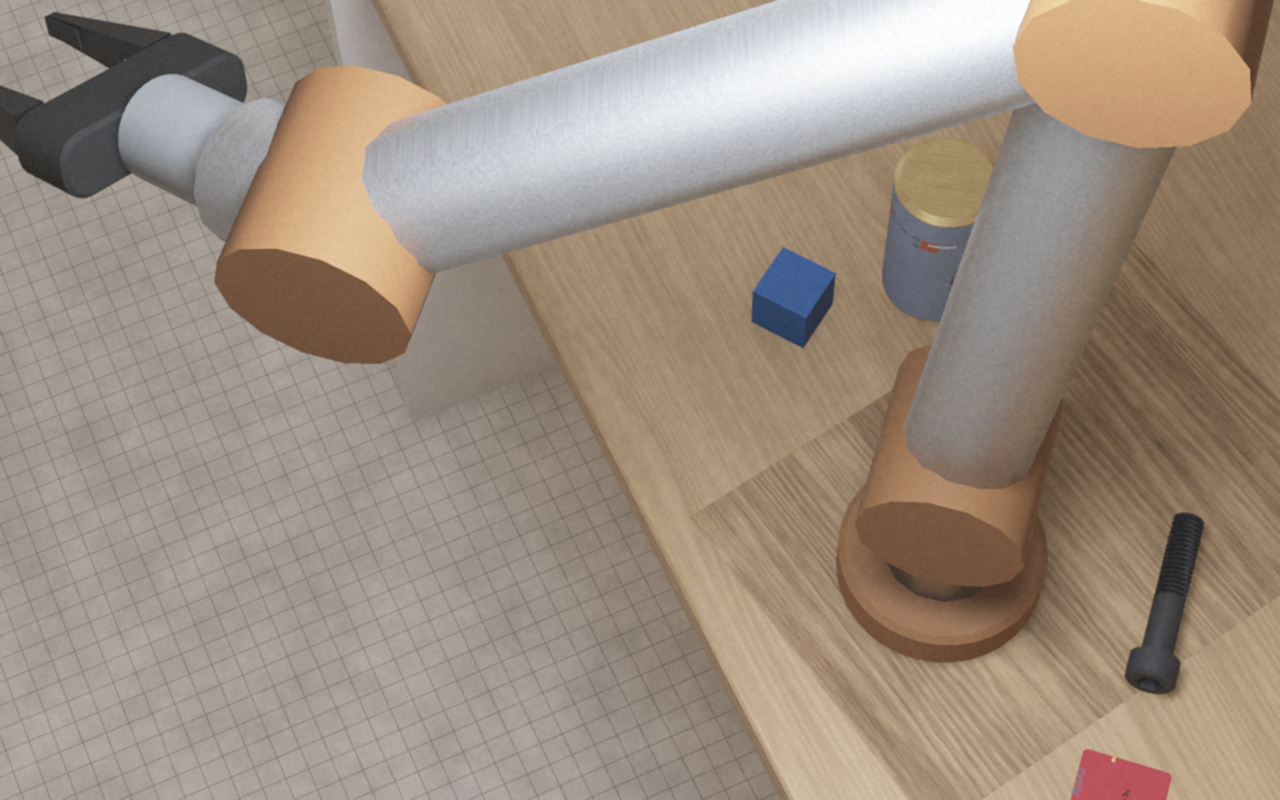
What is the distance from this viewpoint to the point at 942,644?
5.070ft

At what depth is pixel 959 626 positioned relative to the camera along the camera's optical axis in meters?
1.547

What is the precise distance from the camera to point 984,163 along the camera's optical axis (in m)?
1.601

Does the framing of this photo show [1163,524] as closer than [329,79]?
No

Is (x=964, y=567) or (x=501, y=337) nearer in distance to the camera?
(x=964, y=567)

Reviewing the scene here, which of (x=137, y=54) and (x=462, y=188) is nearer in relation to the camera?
(x=462, y=188)

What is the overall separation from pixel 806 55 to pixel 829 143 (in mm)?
41

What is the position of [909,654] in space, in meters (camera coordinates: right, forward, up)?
(0.163, 1.568, -0.154)

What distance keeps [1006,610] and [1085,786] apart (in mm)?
113

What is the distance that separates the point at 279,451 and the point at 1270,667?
1.244 meters

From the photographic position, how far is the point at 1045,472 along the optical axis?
1470 mm

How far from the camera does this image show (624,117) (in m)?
1.128

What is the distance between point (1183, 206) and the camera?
1.728 meters

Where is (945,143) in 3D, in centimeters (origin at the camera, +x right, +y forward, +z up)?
(19.0, 160.9, 16.0)

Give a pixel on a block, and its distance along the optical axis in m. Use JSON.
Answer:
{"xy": [793, 297], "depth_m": 1.653}

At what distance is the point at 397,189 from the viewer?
1.176 meters

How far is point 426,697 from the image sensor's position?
7.988 feet

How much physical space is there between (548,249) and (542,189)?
56.9 cm
